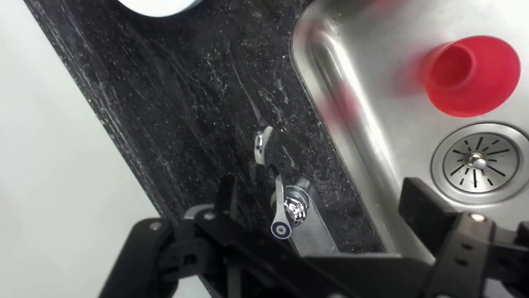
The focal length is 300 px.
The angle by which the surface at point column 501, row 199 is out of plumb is 76 deg.
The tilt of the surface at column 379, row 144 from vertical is 56 deg.
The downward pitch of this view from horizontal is 63 deg.
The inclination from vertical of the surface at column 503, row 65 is 7 deg.
